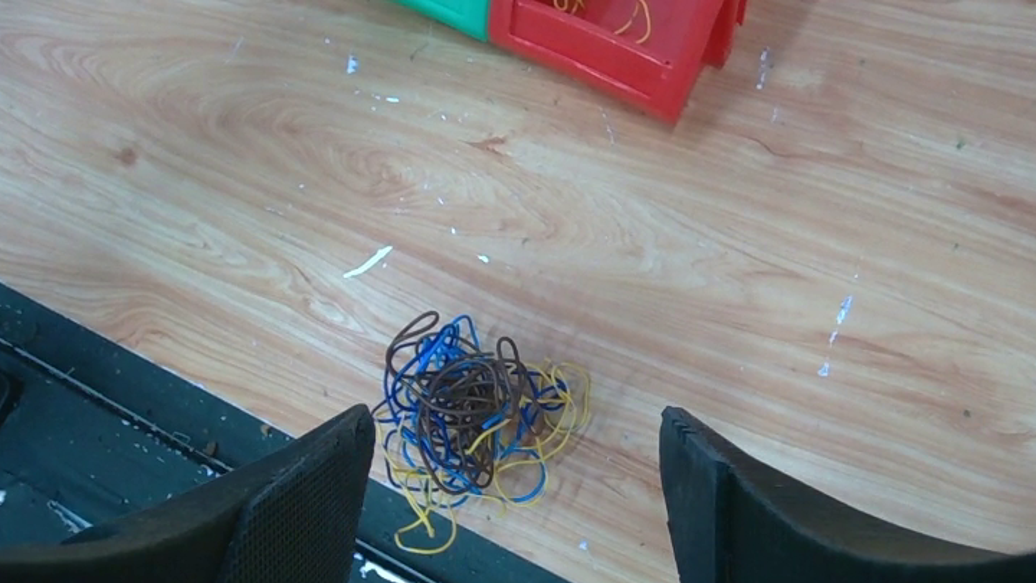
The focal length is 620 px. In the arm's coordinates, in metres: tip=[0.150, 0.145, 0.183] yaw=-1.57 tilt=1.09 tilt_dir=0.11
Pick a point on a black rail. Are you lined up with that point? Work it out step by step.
Black rail: pixel (110, 432)
Where the gripper would land if lowered vertically: (602, 452)
Gap right in the picture ≈ -0.309 m
Gap up in the picture ≈ 0.013 m
Picture right, in the arm's axes = (cos(yaw), sin(yaw)) = (cos(-1.57), sin(-1.57)) = (0.001, -1.000)
Picture up, in the arm's axes = (-sin(yaw), cos(yaw)) = (1.000, 0.001)
Move = gap right · picture right + gap up · picture up = -0.309 · (0.001, -1.000) + 0.013 · (1.000, 0.001) = (0.013, 0.309) m
Goal = tip + move = (0.150, 0.145) + (0.013, 0.309) = (0.163, 0.454) m
Distance to move = √(0.013² + 0.309²) = 0.309 m
Lined up (within 0.02 m)? 0.309 ≥ 0.02, so no
